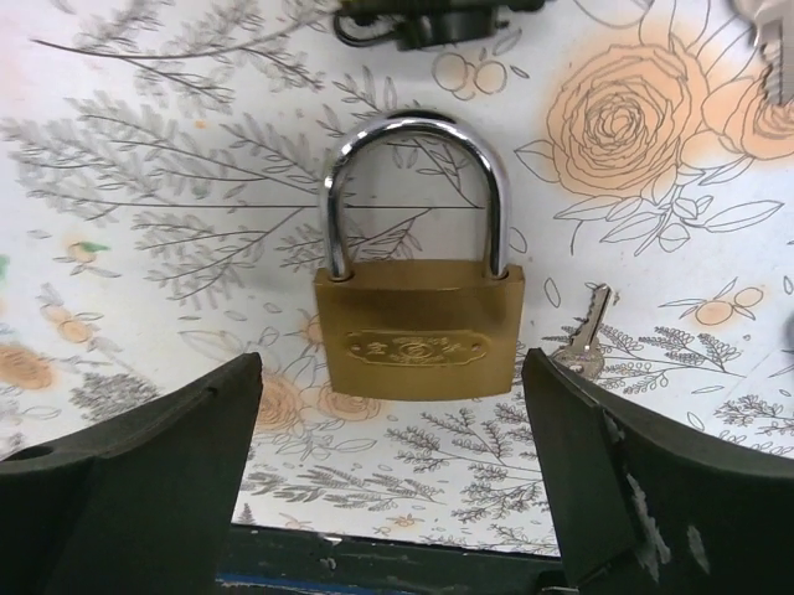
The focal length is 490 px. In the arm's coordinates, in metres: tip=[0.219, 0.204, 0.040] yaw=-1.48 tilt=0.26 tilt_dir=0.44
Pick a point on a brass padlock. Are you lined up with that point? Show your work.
Brass padlock: at (414, 329)
Going straight down, the gripper lands at: (397, 335)
Gap right in the image ≈ 0.006 m
Gap up in the image ≈ 0.002 m
Image right, in the arm's axes = (cos(yaw), sin(yaw)) = (cos(-1.48), sin(-1.48)) = (0.091, -0.996)
Image up, in the arm's axes = (-sin(yaw), cos(yaw)) = (0.996, 0.091)
Move = gap right * image right + gap up * image up = 0.006 * (0.091, -0.996) + 0.002 * (0.996, 0.091) = (0.003, -0.006) m
Target = tip + move = (0.219, 0.204) + (0.003, -0.006) = (0.222, 0.198) m
Length of the move = sqrt(0.003^2 + (-0.006)^2) = 0.007 m
Lined up (within 0.02 m)? 0.007 < 0.02, so yes
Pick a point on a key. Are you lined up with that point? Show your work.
Key: at (583, 356)
Going straight down, the gripper lands at: (397, 335)
Gap right in the image ≈ 0.068 m
Gap up in the image ≈ -0.019 m
Image right, in the arm's axes = (cos(yaw), sin(yaw)) = (cos(-1.48), sin(-1.48)) = (0.091, -0.996)
Image up, in the arm's axes = (-sin(yaw), cos(yaw)) = (0.996, 0.091)
Move = gap right * image right + gap up * image up = 0.068 * (0.091, -0.996) + (-0.019) * (0.996, 0.091) = (-0.013, -0.069) m
Target = tip + move = (0.219, 0.204) + (-0.013, -0.069) = (0.206, 0.135) m
Length of the move = sqrt((-0.013)^2 + (-0.069)^2) = 0.070 m
Lined up (within 0.02 m)? 0.070 >= 0.02, so no
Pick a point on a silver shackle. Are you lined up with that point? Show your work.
Silver shackle: at (419, 123)
Going straight down, the gripper lands at: (397, 335)
Gap right in the image ≈ 0.006 m
Gap up in the image ≈ 0.065 m
Image right, in the arm's axes = (cos(yaw), sin(yaw)) = (cos(-1.48), sin(-1.48)) = (0.091, -0.996)
Image up, in the arm's axes = (-sin(yaw), cos(yaw)) = (0.996, 0.091)
Move = gap right * image right + gap up * image up = 0.006 * (0.091, -0.996) + 0.065 * (0.996, 0.091) = (0.065, 0.000) m
Target = tip + move = (0.219, 0.204) + (0.065, 0.000) = (0.284, 0.204) m
Length of the move = sqrt(0.065^2 + 0.000^2) = 0.065 m
Lined up (within 0.02 m)? 0.065 >= 0.02, so no
